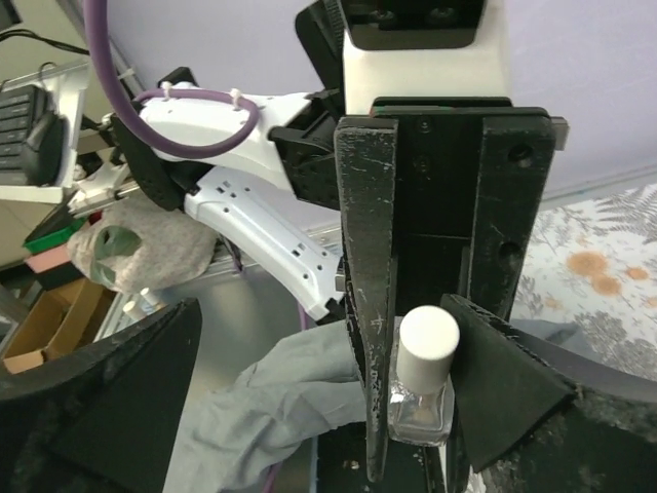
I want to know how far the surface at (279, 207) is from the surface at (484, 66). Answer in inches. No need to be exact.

26 in

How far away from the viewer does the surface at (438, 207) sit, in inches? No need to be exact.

7 in

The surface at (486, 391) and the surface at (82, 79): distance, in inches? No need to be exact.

27 in

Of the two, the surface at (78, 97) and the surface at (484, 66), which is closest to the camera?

The surface at (484, 66)

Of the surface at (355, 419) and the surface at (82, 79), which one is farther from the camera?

The surface at (82, 79)

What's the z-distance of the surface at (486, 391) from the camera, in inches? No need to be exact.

4 in

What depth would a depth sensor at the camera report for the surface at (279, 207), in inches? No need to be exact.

32 in

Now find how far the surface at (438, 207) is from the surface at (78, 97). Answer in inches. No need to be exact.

24 in

